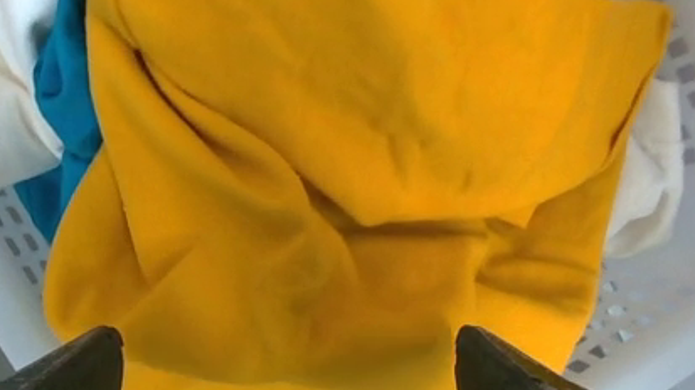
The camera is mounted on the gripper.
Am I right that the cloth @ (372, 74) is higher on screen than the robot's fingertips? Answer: yes
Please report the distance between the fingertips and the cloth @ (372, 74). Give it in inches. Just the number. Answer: 2.4
